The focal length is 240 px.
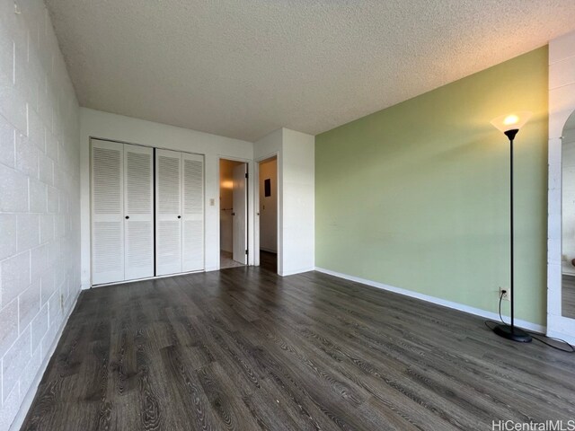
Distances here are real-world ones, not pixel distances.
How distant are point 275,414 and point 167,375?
77 centimetres

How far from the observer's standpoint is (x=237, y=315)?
2.42 meters

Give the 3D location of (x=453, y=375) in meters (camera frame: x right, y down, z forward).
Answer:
(1.08, 1.04, 1.53)

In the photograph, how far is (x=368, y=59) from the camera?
7.32 feet

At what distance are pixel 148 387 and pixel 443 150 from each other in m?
3.40

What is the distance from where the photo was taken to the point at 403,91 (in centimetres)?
279

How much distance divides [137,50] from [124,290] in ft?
9.30

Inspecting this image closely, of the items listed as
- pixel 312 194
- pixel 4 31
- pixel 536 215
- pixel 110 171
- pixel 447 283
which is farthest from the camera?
pixel 312 194

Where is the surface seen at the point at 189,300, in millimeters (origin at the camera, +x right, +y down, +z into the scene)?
(-1182, 1020, 2836)

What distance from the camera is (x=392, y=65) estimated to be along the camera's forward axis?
231 centimetres

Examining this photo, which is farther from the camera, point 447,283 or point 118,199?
point 118,199

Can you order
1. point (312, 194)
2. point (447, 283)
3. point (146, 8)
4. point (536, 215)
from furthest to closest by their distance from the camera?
1. point (312, 194)
2. point (447, 283)
3. point (536, 215)
4. point (146, 8)

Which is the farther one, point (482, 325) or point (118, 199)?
point (118, 199)

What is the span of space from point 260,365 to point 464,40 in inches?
119

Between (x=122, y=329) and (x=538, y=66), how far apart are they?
172 inches

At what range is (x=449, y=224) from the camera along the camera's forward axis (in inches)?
104

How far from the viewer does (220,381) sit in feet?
4.85

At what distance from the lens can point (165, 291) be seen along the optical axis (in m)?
3.14

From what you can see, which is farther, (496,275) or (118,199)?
(118,199)

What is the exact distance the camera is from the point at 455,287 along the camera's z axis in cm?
259

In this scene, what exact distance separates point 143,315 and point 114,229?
1642 millimetres

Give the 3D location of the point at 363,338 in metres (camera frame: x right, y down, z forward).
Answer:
(0.64, 1.04, 2.00)

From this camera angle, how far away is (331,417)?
1214mm
